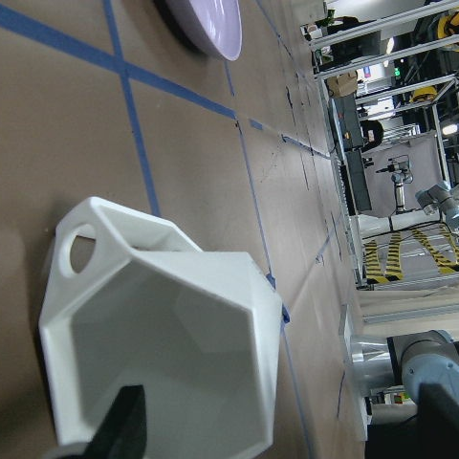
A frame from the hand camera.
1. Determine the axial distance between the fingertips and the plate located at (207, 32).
19.3 cm
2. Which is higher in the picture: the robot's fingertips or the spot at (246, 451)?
the robot's fingertips
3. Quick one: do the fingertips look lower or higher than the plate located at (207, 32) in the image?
lower
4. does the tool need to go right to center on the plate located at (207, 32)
no
